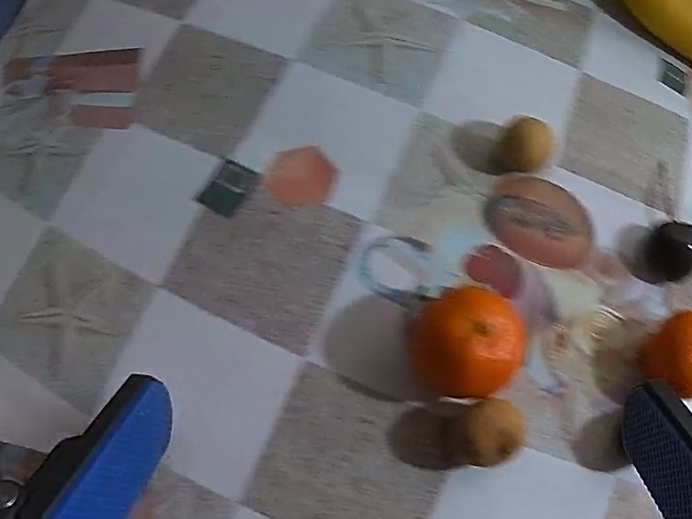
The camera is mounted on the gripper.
If the photo were read like a map with north at the top, which of the small brown fruit at (488, 433) or the large orange mandarin at (469, 333) would be further south?

the small brown fruit

If a hook dragged the large orange mandarin at (469, 333) horizontally until it lined up with the picture's centre, would it move right or left?

left

